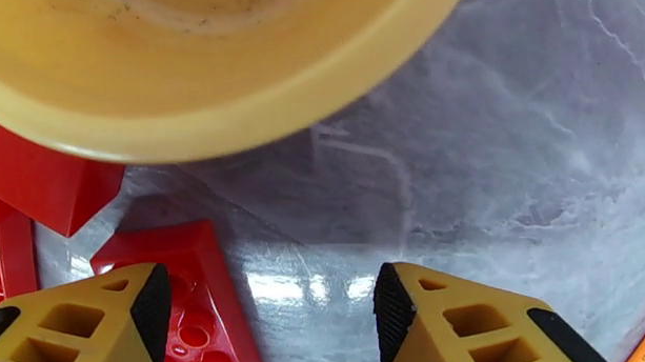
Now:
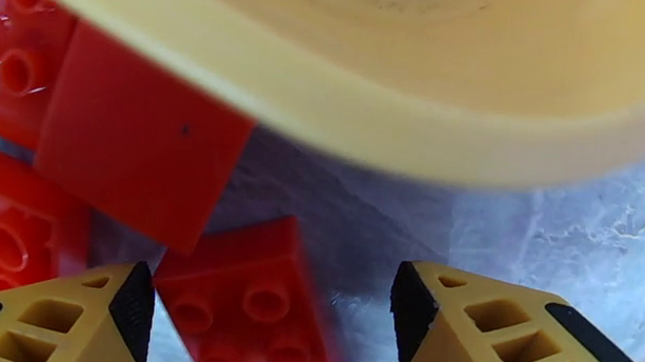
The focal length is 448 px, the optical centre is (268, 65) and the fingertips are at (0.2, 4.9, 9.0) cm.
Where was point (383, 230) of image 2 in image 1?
[253, 227]
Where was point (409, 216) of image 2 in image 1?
[275, 214]
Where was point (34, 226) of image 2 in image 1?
out of view
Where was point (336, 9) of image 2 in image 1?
[171, 48]
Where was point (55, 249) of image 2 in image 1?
out of view
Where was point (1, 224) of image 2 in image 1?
out of view
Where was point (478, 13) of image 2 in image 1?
[294, 30]
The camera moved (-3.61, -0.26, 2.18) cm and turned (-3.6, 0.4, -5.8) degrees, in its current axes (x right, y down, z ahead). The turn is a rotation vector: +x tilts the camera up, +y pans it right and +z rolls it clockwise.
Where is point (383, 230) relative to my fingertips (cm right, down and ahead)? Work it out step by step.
Same point in image 1: (253, 227)
Lens distortion: too large to triangulate
Estimated depth ≈ 9.8 cm
Right of the camera ≈ 2.7 cm
Down from the camera ≈ 3.9 cm
From the fingertips = (right, down, depth) − fingertips = (2.7, 3.9, 9.8) − (0.2, 4.9, 9.0) = (2.5, -1.0, 0.8) cm
Between the fingers? maybe
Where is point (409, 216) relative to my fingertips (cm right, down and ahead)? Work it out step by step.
Same point in image 1: (275, 214)
Lens distortion: too large to triangulate
Estimated depth ≈ 9.7 cm
Right of the camera ≈ 3.3 cm
Down from the camera ≈ 3.6 cm
From the fingertips = (right, down, depth) − fingertips = (3.3, 3.6, 9.7) − (0.2, 4.9, 9.0) = (3.1, -1.3, 0.7) cm
Between the fingers? maybe
